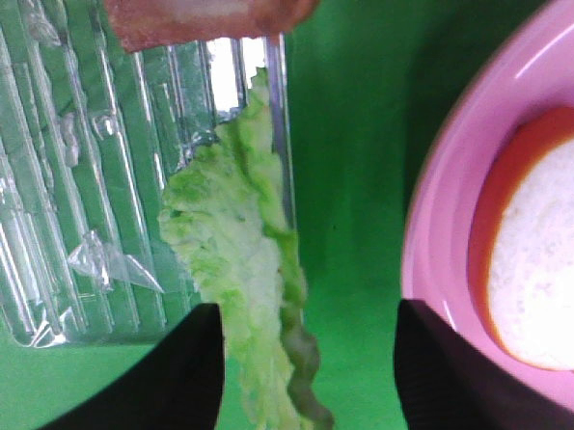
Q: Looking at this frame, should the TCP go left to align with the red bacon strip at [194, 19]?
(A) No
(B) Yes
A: B
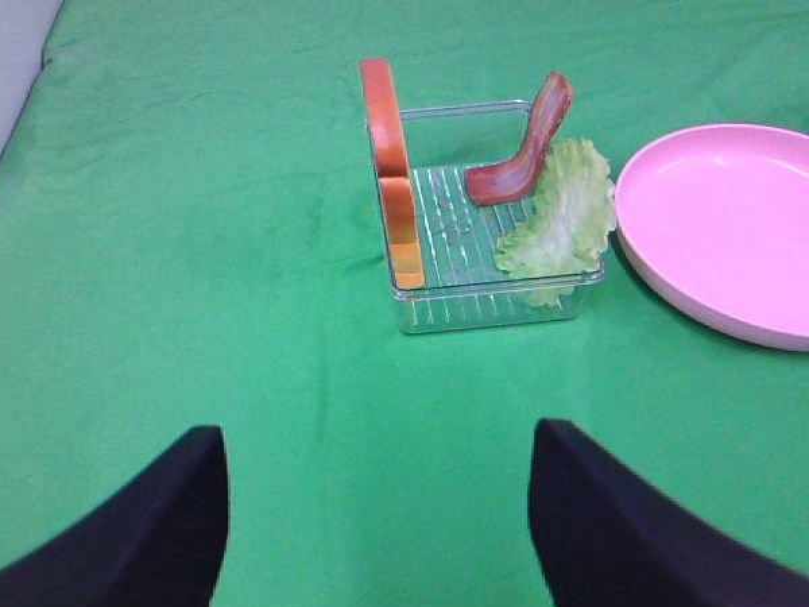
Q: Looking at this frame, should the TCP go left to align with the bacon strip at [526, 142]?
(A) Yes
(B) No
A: B
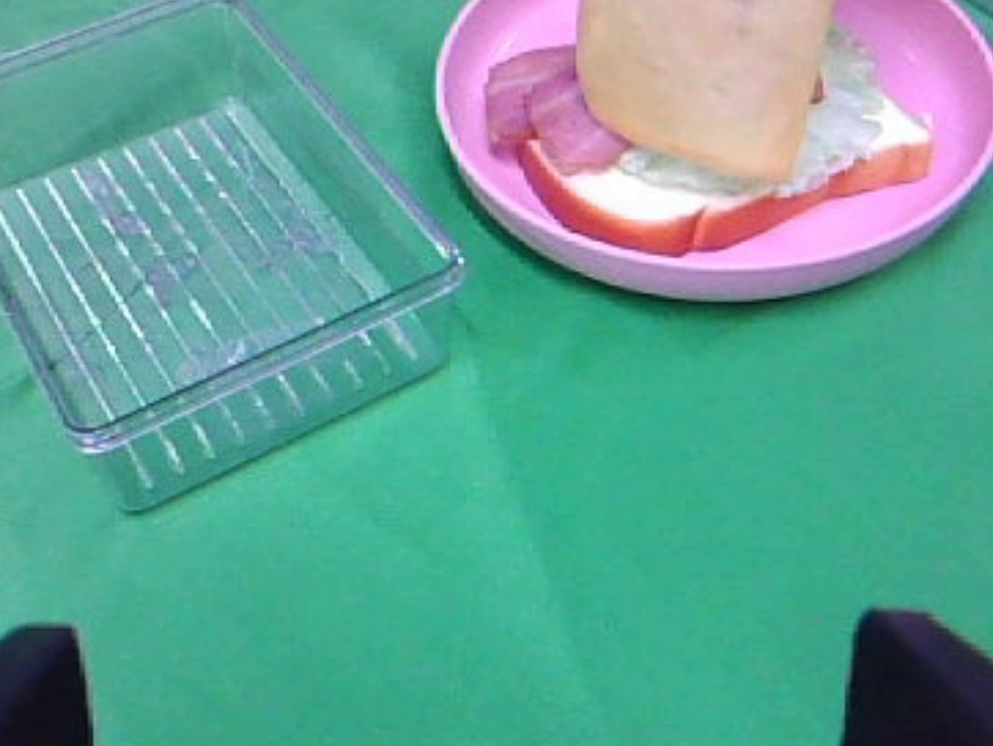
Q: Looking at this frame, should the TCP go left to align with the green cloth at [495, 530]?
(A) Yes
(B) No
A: B
